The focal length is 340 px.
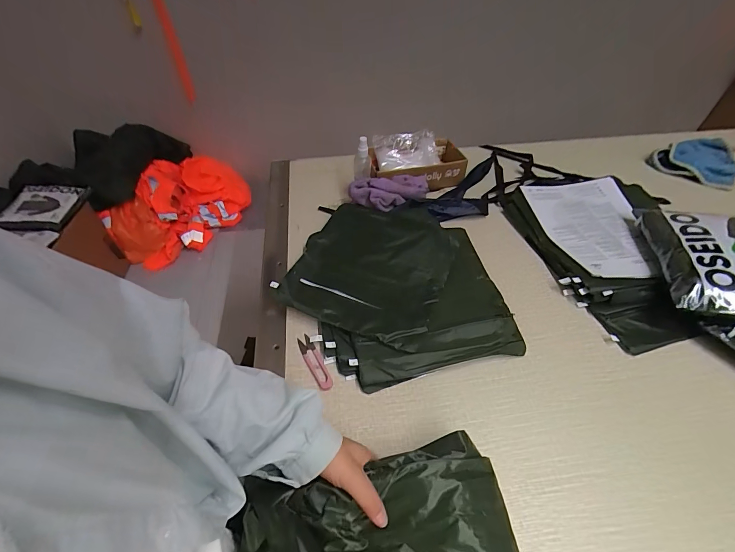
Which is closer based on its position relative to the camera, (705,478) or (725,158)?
(705,478)

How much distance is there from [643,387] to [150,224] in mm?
1870

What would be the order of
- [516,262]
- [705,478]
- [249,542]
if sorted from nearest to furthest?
1. [249,542]
2. [705,478]
3. [516,262]

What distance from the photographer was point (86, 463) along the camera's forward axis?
16.6 cm

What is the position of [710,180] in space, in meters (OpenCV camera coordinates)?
(0.895, -0.249, 0.899)

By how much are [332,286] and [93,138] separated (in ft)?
5.61

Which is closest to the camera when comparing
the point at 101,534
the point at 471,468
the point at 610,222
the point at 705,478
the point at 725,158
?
the point at 101,534

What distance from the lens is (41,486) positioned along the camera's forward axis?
0.14m

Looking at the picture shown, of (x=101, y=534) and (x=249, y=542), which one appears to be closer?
(x=101, y=534)

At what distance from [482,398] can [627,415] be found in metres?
0.20

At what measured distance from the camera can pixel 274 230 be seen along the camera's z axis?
0.87 m

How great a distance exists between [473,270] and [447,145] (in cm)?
43.0

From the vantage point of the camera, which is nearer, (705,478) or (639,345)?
(705,478)

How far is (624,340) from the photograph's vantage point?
1.848 ft

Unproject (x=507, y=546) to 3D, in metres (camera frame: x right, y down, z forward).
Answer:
(0.135, 0.261, 0.332)

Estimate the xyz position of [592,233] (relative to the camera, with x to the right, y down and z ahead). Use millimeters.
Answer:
(483, -90, 741)

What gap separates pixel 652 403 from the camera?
19.50 inches

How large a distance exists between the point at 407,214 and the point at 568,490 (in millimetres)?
532

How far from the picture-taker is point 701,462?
44.4 centimetres

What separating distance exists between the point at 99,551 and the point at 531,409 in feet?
1.62

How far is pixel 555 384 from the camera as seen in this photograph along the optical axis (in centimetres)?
51.6

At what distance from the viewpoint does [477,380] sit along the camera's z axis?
20.38 inches

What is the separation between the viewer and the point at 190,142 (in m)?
1.68
